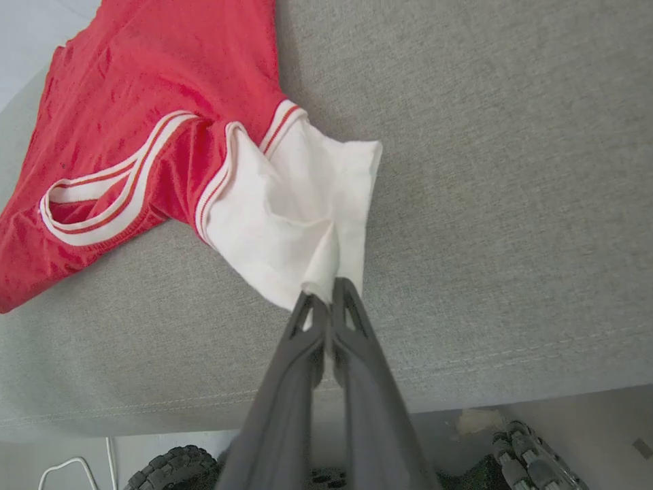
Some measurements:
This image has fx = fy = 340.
- Say the depth of the spot at pixel <71, 137>. Write numbers in words.
- Three hundred two millimetres
- distance from camera to the spot at pixel <431, 394>? Write numbers in words.
- One hundred sixty-eight millimetres
- Depth-wise, which is further back, the spot at pixel <538, 393> or the spot at pixel <14, 67>?
- The spot at pixel <14, 67>
- Camera distance of the spot at pixel <480, 284>? Write numbers in words.
- One hundred fifty-one millimetres
- Camera-to-spot at pixel <397, 109> range? Write numbers in words.
- One hundred seventy-two millimetres
